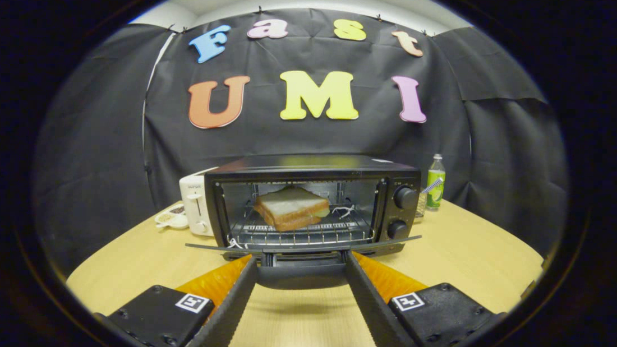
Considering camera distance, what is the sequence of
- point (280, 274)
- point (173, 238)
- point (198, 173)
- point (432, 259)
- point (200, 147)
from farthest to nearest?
point (200, 147)
point (198, 173)
point (173, 238)
point (432, 259)
point (280, 274)

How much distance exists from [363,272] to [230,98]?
2.860ft

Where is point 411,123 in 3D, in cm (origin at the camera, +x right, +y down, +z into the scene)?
(49.0, -28.8, 74.5)

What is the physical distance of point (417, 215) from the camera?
0.422m

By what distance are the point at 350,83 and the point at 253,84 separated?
449 mm

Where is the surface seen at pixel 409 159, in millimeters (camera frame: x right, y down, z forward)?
(469, -86, 761)

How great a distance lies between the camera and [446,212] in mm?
477

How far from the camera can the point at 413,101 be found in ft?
2.414

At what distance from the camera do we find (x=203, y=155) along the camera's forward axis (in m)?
0.703

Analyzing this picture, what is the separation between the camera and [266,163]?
0.959 ft

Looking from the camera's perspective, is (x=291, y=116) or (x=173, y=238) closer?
(x=173, y=238)

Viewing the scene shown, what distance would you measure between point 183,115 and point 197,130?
0.140 metres

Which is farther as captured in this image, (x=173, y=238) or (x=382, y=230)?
(x=173, y=238)

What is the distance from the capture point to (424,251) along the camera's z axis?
0.287 metres

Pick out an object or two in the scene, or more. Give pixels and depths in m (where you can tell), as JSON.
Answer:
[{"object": "sandwich", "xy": [291, 207]}, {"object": "white toaster", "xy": [195, 204], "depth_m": 0.338}, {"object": "wooden table", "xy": [465, 246]}, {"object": "black toaster oven", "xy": [313, 168], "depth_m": 0.239}, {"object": "wire rack", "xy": [303, 231]}, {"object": "green bottle", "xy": [435, 183], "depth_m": 0.382}]

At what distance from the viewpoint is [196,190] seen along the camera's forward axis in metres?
0.336

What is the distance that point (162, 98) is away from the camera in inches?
25.70

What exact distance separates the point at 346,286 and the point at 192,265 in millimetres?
271
